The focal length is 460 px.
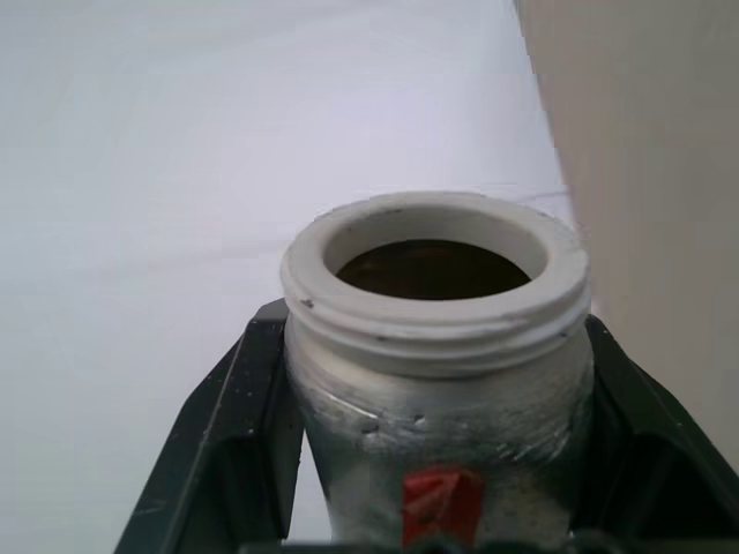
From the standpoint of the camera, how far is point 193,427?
0.198ft

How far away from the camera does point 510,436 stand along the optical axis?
58 millimetres

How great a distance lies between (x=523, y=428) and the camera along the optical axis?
0.192ft

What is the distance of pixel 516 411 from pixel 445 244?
0.028 m

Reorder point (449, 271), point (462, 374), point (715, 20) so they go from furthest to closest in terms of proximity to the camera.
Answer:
1. point (715, 20)
2. point (449, 271)
3. point (462, 374)

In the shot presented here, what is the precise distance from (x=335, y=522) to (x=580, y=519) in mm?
40

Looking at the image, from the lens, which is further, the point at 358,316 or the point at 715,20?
the point at 715,20

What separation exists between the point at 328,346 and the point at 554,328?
2.8 cm

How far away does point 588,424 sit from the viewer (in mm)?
66

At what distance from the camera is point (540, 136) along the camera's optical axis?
63.1cm

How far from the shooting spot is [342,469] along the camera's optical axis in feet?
0.218

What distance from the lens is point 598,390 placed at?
0.217 ft

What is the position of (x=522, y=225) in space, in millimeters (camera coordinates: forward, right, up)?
(66, 22, 8)

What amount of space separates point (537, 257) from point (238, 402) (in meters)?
0.047

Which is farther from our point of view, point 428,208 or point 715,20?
point 715,20

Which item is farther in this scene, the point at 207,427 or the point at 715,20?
the point at 715,20

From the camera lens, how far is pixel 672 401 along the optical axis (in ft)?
0.207

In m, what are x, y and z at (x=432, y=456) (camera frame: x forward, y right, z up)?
(0.059, 0.008, -0.023)

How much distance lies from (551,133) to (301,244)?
0.652m

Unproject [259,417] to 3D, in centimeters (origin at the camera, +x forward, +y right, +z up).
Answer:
(6.0, -1.5, -1.9)

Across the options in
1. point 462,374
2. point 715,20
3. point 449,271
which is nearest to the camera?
point 462,374

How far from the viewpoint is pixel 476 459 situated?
0.192ft
